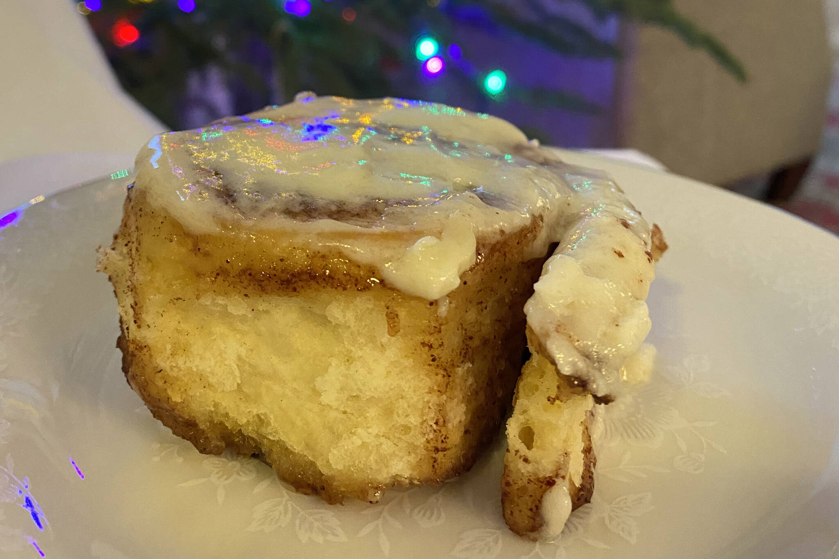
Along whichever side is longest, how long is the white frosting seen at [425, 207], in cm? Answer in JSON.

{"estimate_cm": 9.0}

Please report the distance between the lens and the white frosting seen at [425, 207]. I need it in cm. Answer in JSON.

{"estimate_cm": 16.2}

